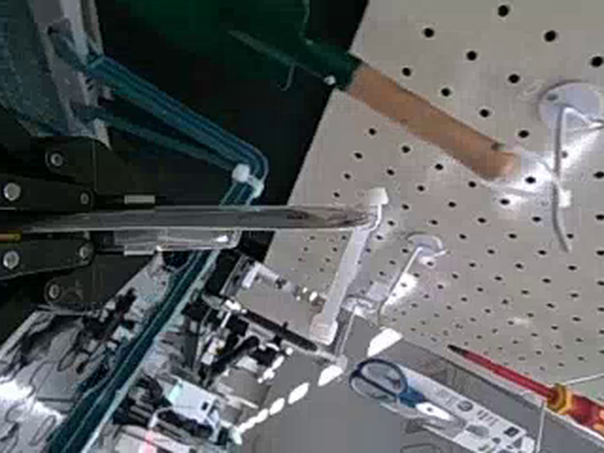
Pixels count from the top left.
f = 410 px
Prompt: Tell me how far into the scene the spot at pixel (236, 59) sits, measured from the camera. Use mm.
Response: around 229 mm

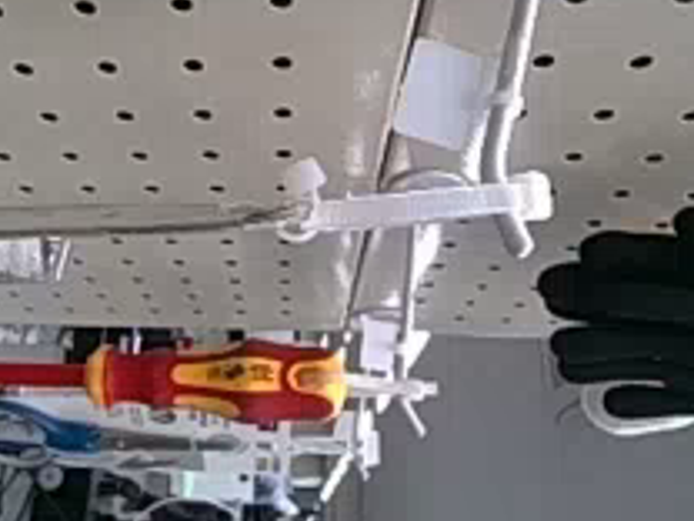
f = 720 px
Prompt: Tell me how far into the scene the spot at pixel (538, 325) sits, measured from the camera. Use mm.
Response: around 497 mm

